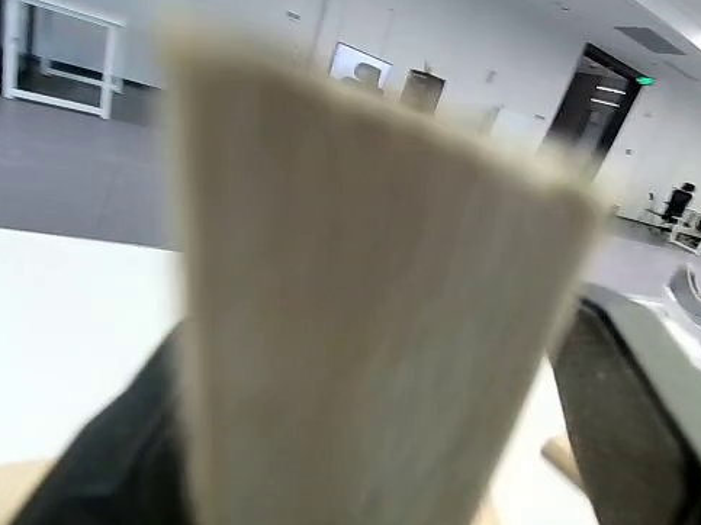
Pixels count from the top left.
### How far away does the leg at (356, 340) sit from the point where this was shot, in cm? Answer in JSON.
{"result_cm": 5.1}

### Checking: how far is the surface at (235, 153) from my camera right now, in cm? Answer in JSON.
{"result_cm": 4.4}

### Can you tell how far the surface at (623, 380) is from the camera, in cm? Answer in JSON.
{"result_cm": 6.0}

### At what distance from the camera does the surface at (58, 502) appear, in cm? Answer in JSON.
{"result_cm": 5.0}

